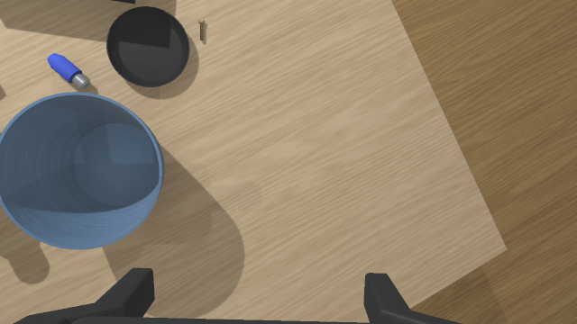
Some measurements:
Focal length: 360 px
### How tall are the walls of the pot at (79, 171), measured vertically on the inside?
roughly 96 mm

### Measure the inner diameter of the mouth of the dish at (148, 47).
roughly 83 mm

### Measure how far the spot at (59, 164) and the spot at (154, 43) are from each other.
roughly 160 mm

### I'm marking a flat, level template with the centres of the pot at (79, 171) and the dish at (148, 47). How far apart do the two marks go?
roughly 131 mm

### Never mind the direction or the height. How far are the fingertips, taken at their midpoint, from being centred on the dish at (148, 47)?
roughly 191 mm

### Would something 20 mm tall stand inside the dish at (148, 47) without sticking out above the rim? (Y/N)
N

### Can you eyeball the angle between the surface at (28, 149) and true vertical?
roughly 10°

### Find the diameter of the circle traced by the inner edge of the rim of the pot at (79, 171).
roughly 126 mm

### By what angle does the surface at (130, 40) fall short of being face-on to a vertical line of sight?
roughly 0°

